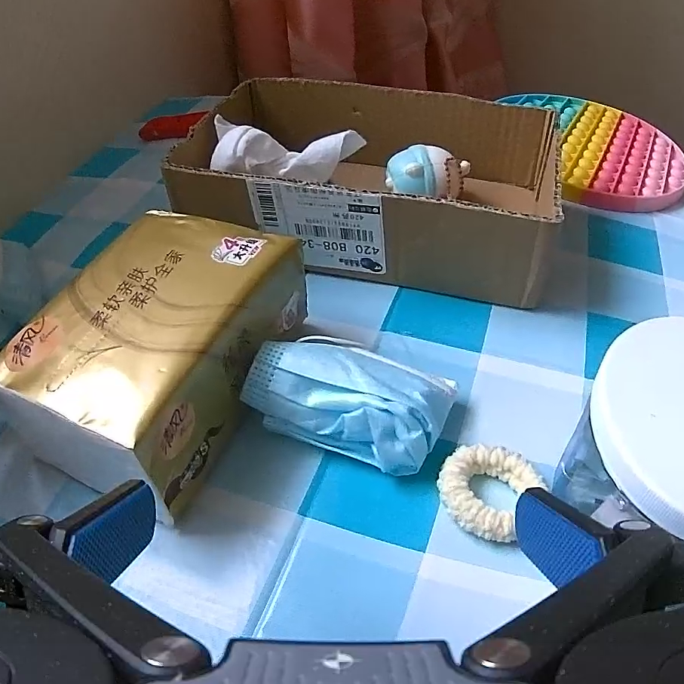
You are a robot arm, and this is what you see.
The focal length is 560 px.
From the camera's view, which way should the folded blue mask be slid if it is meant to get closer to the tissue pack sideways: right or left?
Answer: left
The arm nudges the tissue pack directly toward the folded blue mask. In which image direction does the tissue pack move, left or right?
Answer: right
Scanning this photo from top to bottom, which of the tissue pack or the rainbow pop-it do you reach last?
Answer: the tissue pack
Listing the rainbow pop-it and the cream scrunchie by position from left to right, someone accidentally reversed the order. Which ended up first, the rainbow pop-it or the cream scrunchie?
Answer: the rainbow pop-it
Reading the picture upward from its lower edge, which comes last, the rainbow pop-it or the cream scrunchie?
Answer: the rainbow pop-it
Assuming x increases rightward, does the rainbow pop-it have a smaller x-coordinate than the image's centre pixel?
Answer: no
